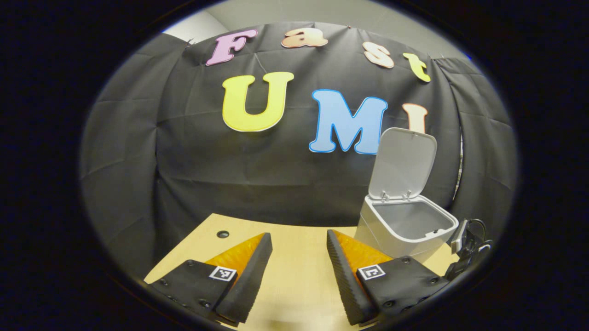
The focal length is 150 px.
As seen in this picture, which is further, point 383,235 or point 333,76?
point 333,76

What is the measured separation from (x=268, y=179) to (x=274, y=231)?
0.905 feet

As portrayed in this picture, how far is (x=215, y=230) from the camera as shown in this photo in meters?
0.552

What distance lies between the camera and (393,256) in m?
0.192

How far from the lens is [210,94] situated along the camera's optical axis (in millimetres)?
581

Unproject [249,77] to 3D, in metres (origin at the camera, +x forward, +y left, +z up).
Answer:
(0.571, 0.228, 0.522)

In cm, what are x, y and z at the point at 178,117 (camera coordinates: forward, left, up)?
(59.4, 67.0, 34.5)

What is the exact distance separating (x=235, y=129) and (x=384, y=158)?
1.991 ft

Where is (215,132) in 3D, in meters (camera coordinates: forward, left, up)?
(0.626, 0.390, 0.213)

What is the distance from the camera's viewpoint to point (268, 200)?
0.696 meters

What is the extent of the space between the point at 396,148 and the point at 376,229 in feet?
0.770

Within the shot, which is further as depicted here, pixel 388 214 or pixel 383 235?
pixel 388 214

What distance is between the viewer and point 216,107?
1.968 ft

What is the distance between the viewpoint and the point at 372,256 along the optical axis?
0.272ft

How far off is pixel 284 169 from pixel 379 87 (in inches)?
27.87

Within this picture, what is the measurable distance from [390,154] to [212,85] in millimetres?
869

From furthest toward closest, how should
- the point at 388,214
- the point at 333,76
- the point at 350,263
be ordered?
the point at 333,76 > the point at 388,214 > the point at 350,263

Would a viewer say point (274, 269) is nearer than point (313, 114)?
Yes

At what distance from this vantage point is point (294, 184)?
67.7 cm

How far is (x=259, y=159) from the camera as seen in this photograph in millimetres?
658

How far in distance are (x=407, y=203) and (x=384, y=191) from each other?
104 mm

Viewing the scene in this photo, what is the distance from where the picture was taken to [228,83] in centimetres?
57.0

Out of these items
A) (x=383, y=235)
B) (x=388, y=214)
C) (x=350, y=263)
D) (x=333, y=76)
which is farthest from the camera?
(x=333, y=76)
